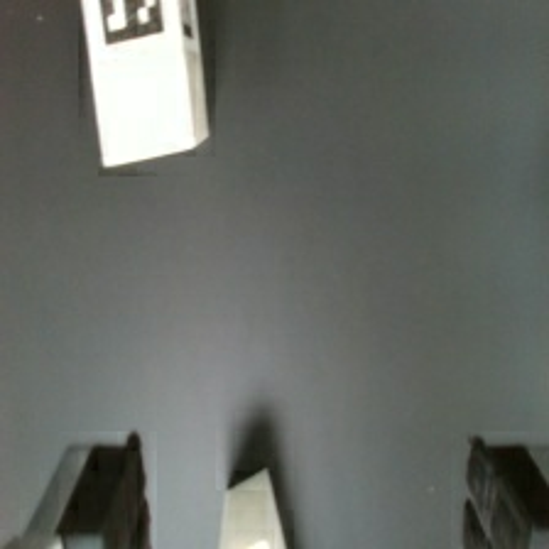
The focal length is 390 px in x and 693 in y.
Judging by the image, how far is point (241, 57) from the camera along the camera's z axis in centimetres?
15.5

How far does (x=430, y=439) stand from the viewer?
180 mm

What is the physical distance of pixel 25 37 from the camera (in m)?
0.153

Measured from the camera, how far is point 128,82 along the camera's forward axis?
0.417 ft

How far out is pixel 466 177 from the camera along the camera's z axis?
0.534 ft

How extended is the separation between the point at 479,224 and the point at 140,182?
143 millimetres

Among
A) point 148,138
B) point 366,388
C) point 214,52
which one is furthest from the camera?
point 366,388

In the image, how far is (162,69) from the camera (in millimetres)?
127

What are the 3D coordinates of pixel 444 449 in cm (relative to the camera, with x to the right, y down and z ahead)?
(7.7, 4.7, 18.1)

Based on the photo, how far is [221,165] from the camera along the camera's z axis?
0.161 metres

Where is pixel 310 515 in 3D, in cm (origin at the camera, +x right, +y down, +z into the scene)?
(1.5, 6.6, 18.5)

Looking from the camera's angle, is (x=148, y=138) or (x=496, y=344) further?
(x=496, y=344)

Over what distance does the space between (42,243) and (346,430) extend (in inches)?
5.55

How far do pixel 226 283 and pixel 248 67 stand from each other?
2.04 inches

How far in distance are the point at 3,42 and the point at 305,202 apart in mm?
126

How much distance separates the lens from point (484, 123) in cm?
16.0

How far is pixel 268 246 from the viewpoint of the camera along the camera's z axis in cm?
16.6

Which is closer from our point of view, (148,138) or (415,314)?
(148,138)

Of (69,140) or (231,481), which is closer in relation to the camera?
(69,140)

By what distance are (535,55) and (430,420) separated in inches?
3.81

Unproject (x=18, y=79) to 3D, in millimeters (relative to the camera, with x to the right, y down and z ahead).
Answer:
(-105, -43, 156)

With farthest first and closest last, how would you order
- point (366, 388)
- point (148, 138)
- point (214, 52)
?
point (366, 388), point (214, 52), point (148, 138)
